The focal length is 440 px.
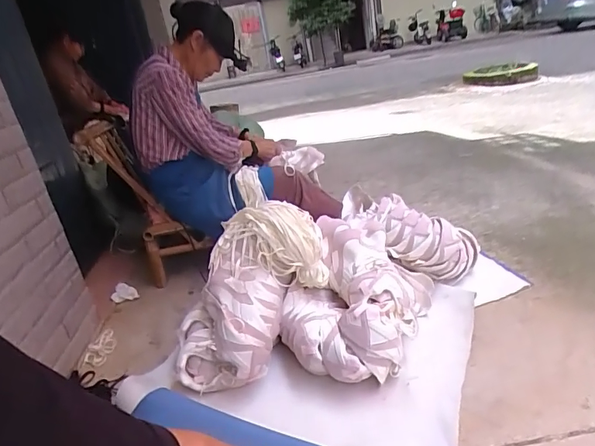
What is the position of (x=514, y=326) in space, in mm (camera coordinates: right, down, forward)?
(589, 280, 1193)

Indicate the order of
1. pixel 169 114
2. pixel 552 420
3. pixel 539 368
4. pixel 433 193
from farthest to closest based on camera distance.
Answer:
1. pixel 433 193
2. pixel 169 114
3. pixel 539 368
4. pixel 552 420

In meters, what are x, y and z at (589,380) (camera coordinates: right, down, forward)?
(0.652, 0.352, 0.983)

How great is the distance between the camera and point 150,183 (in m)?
1.51

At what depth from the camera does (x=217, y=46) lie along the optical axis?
56.21 inches

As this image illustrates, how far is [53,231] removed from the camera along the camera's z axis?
125.1 centimetres

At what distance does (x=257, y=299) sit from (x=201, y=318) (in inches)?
6.96

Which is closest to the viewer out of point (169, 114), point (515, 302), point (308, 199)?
point (515, 302)

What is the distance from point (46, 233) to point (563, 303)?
147.5 cm

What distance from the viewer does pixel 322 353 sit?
3.295ft

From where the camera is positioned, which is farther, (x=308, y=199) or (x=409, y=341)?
(x=308, y=199)

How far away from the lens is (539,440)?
0.86m

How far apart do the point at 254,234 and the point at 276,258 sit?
8.2cm

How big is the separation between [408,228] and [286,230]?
1.350 feet

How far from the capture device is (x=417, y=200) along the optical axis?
2.10m

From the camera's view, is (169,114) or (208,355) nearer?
(208,355)

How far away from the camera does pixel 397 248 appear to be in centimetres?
131.5

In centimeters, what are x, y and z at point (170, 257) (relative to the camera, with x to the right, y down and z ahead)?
(-46.6, 12.7, 161.9)

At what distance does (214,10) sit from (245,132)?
522 millimetres

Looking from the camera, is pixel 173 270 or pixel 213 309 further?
pixel 173 270

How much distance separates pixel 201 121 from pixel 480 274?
1.03 metres

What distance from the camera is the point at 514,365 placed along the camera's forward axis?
105.2 centimetres

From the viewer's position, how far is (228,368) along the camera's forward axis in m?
1.06
